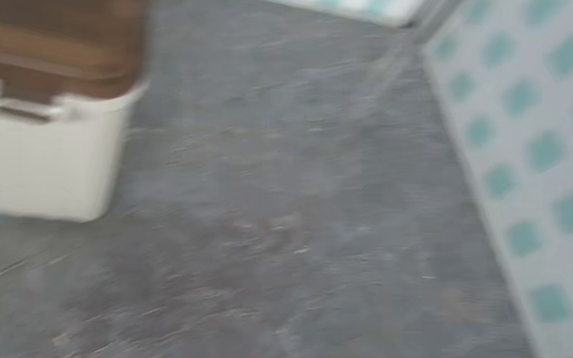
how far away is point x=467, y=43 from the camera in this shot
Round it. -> Roughly 57 centimeters
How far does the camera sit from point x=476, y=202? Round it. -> Roughly 46 centimeters
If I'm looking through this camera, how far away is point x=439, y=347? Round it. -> Roughly 35 centimeters
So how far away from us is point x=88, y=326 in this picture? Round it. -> Roughly 24 centimeters
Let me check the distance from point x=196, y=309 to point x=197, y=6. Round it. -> Roughly 30 centimeters
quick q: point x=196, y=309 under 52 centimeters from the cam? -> Yep
